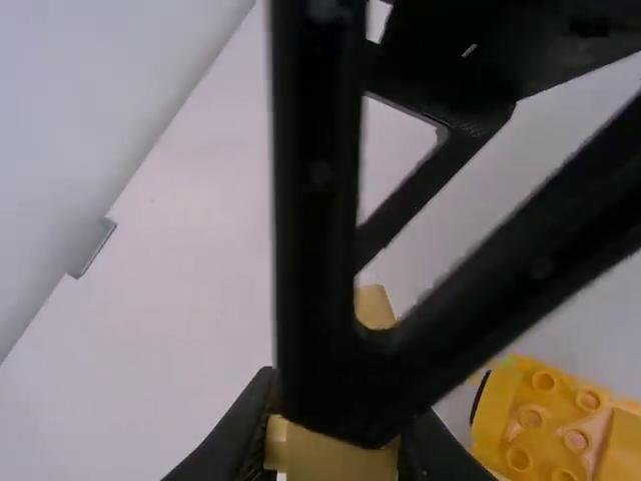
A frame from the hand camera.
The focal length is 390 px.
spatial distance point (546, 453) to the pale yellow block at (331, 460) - 13.1 centimeters
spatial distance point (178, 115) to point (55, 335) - 25.9 centimeters
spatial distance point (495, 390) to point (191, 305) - 21.9 centimeters
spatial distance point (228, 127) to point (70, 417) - 28.1 centimeters
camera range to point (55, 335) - 34.8 centimeters
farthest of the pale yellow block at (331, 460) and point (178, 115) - Point (178, 115)
